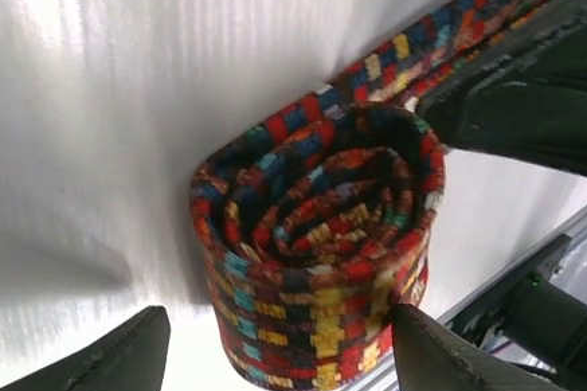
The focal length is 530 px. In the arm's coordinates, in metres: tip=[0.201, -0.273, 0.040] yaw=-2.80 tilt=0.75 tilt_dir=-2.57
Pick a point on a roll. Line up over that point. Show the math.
Roll: pixel (313, 243)
Spot straight below the gripper: (270, 307)
Offset right in the picture ≈ 0.021 m
Offset up in the picture ≈ 0.008 m
Picture right, in the arm's axes = (cos(yaw), sin(yaw)) = (cos(-2.80), sin(-2.80)) = (-0.942, -0.335)
Picture up, in the arm's axes = (-sin(yaw), cos(yaw)) = (0.335, -0.942)
Move = offset right * picture right + offset up * picture up = 0.021 * (-0.942, -0.335) + 0.008 * (0.335, -0.942) = (-0.017, -0.015) m
Goal = tip + move = (0.201, -0.273) + (-0.017, -0.015) = (0.184, -0.288) m
Distance to move = sqrt((-0.017)^2 + (-0.015)^2) = 0.023 m
Lined up already (within 0.02 m)? 0.023 >= 0.02, so no
